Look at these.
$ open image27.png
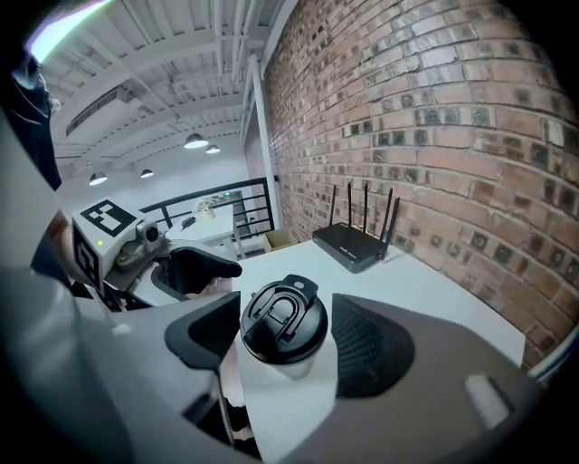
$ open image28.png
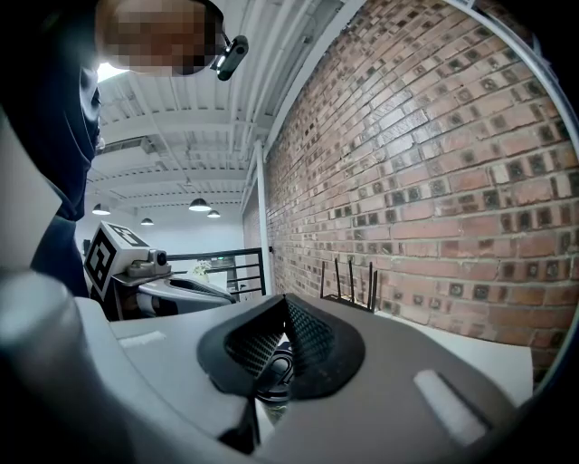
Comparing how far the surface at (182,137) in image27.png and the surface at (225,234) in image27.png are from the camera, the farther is the surface at (182,137) in image27.png.
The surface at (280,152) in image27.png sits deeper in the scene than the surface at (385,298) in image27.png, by 42.9 in.
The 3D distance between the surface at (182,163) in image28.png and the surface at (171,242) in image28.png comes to 92.5 in.
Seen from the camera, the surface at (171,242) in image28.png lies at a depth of 128.2 in.
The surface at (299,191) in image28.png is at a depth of 41.7 in.
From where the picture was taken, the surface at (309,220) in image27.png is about 44.3 in away.
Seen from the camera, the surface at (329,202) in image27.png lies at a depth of 32.0 in.
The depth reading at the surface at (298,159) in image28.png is 41.3 in.
